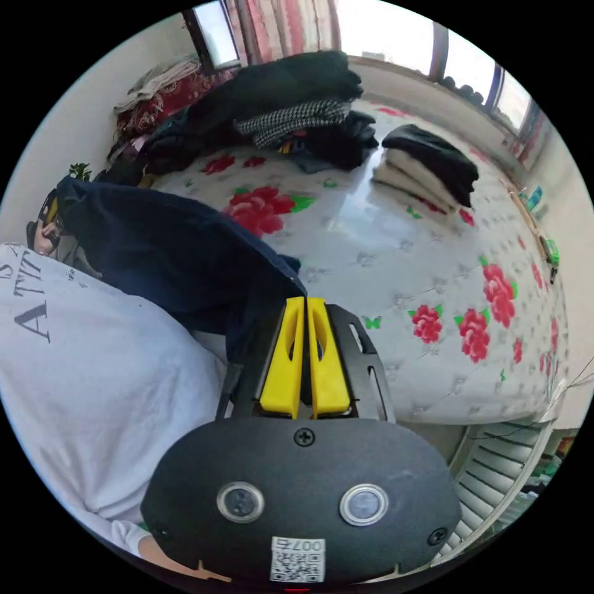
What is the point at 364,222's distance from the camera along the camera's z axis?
1.250 feet

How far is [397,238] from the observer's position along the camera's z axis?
36.6 cm

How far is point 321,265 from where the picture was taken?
0.357m

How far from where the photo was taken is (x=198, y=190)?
0.471 m

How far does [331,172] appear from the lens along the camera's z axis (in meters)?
0.436

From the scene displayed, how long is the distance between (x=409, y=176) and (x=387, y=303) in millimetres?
396

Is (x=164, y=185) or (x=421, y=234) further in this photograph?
(x=164, y=185)

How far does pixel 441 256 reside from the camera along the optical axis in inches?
13.74

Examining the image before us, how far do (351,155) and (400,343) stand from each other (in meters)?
0.521

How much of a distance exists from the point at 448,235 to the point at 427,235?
0.300ft

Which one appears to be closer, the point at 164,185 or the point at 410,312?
the point at 410,312

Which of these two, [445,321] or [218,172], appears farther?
[218,172]

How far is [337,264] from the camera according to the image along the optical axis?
356mm

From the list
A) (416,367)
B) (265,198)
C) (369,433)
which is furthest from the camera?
(265,198)

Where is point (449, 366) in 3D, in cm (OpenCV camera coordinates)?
(33.8, 13.9, 28.7)

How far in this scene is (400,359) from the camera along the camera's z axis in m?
0.301

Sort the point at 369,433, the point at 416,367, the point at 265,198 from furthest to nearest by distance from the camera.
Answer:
the point at 265,198, the point at 416,367, the point at 369,433

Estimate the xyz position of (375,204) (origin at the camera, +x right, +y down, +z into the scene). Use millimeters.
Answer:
(209, -266, 396)

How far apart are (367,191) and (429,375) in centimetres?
48.7

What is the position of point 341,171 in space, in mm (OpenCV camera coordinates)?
(136, -410, 437)

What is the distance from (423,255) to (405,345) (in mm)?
226

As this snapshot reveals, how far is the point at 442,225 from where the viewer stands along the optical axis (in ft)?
1.224

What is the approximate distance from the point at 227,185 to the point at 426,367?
72.9cm
